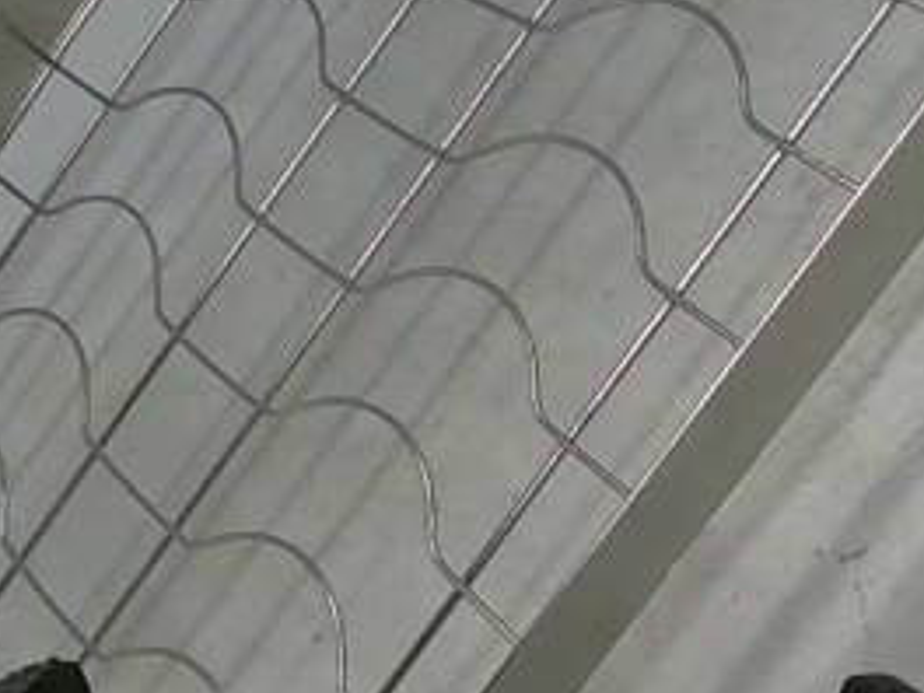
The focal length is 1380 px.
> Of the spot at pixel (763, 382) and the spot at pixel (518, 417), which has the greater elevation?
It's the spot at pixel (763, 382).
